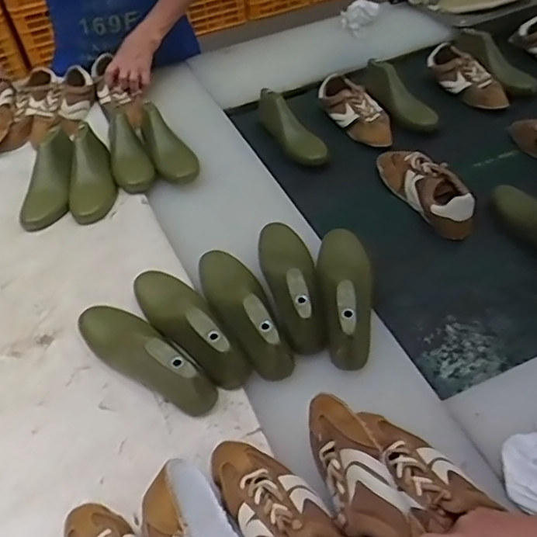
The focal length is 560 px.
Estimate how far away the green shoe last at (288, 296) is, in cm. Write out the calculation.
Edge pixels: (270, 223), (317, 353)
Real size across the line of sight ≈ 20.9 cm
Size in pixels = √((317 - 270)² + (353 - 223)²) = 138 px
Depth = focal length × real size / size in pixels = 560 × 20.9 / 138 = 84.8 cm
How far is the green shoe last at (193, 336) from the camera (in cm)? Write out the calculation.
Edge pixels: (138, 275), (248, 377)
Real size across the line of sight ≈ 21.1 cm
Size in pixels = √((248 - 138)² + (377 - 275)²) = 150 px
Depth = focal length × real size / size in pixels = 560 × 21.1 / 150 = 78.8 cm
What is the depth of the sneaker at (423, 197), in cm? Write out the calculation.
Edge pixels: (381, 154), (470, 232)
Real size across the line of sight ≈ 22.2 cm
Size in pixels = √((470 - 381)² + (232 - 154)²) = 118 px
Depth = focal length × real size / size in pixels = 560 × 22.2 / 118 = 105.4 cm
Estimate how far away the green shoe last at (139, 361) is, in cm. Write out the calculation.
Edge pixels: (81, 313), (215, 402)
Real size across the line of sight ≈ 21.9 cm
Size in pixels = √((215 - 81)² + (402 - 313)²) = 161 px
Depth = focal length × real size / size in pixels = 560 × 21.9 / 161 = 76.2 cm
